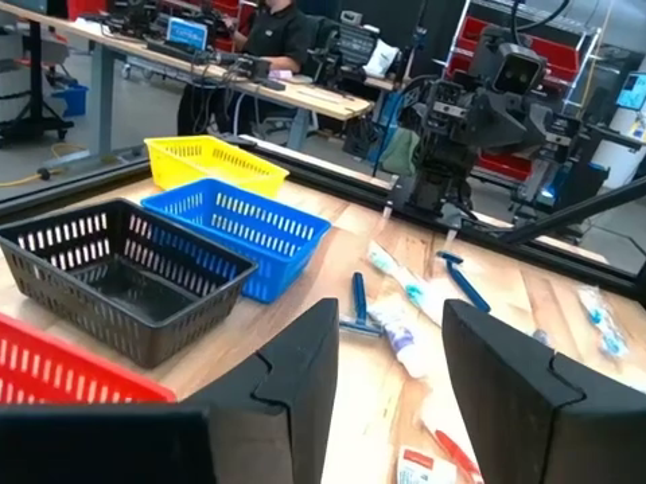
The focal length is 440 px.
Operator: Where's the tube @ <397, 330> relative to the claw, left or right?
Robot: right
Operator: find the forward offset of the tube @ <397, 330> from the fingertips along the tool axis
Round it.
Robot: 25 cm
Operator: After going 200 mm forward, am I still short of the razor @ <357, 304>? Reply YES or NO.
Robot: YES
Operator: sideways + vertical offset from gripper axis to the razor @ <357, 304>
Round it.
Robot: 1 cm to the left, then 15 cm down
